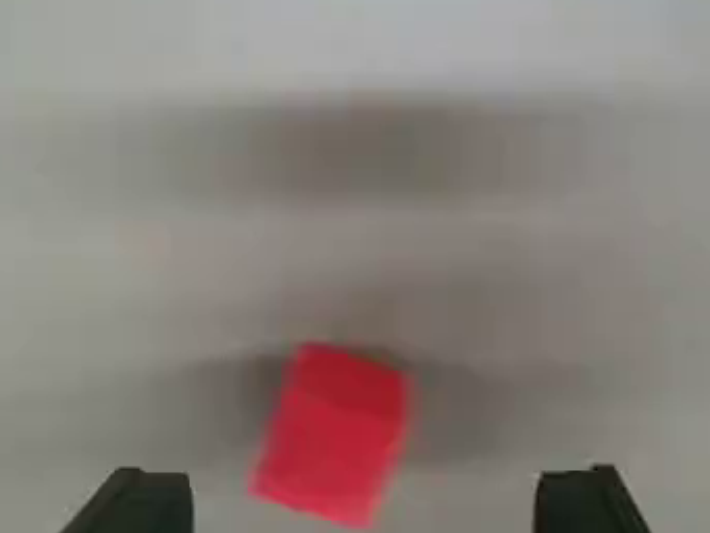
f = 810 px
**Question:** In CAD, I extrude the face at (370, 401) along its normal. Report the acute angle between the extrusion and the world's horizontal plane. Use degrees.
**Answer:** 1

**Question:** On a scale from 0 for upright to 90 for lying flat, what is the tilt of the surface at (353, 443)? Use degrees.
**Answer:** 89

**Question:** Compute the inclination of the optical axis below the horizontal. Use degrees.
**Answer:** 73

